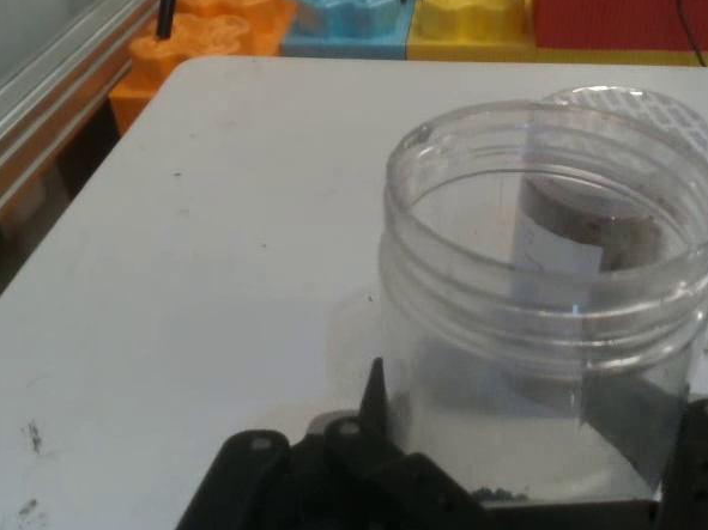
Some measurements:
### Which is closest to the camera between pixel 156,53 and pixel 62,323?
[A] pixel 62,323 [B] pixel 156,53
A

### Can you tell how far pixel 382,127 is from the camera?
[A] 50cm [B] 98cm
A

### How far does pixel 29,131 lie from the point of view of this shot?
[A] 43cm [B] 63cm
B

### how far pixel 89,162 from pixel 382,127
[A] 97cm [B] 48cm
B

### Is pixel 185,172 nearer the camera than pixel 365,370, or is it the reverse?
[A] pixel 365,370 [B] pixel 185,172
A

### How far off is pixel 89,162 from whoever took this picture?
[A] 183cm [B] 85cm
B

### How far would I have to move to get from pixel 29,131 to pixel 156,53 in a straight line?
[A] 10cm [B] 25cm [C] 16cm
C

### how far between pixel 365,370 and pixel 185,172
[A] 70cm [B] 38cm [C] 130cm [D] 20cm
D

